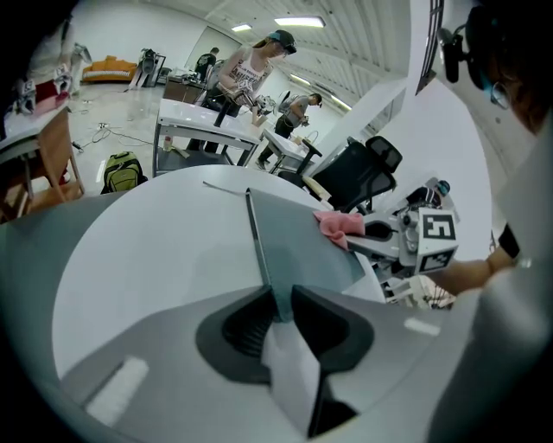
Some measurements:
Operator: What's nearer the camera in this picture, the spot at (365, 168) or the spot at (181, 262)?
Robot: The spot at (181, 262)
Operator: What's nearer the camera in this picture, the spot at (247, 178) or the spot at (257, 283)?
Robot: The spot at (257, 283)
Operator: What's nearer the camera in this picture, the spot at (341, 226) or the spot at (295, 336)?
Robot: The spot at (295, 336)
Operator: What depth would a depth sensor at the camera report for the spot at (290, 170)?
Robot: ~159.6 centimeters
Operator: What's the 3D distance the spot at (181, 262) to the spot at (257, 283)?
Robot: ~6.6 centimeters
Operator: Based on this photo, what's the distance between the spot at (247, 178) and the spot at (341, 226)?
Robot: ~17.5 centimeters
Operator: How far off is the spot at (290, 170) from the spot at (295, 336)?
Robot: ~167.2 centimeters
